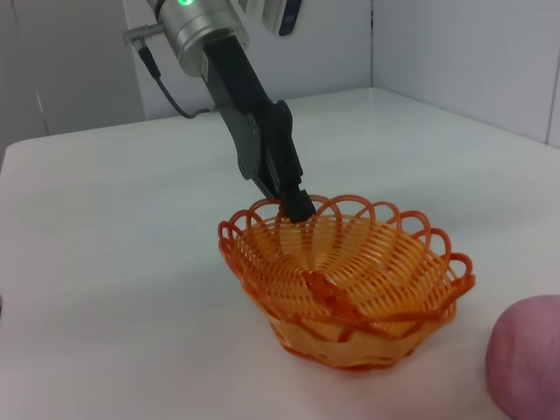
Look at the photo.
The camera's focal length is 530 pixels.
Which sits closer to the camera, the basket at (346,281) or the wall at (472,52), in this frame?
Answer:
basket
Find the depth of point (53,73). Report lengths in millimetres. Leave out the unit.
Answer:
1077
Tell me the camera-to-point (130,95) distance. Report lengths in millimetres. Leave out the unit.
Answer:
1130
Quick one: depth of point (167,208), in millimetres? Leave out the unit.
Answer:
521
